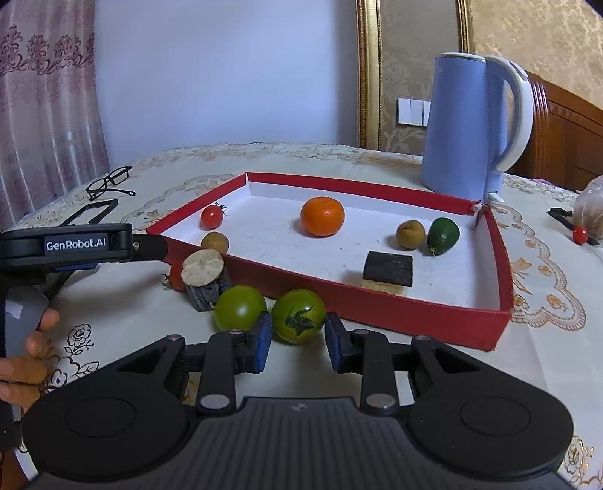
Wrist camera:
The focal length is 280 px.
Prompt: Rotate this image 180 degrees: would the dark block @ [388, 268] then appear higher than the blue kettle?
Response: yes

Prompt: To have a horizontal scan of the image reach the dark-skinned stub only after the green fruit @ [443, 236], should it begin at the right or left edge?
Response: right

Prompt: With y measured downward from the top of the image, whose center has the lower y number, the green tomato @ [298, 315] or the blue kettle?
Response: the blue kettle

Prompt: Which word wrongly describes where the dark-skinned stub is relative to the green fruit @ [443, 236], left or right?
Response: right

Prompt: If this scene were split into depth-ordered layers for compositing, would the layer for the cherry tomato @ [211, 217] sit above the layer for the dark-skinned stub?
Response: no

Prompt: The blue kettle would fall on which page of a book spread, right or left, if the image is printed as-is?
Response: right

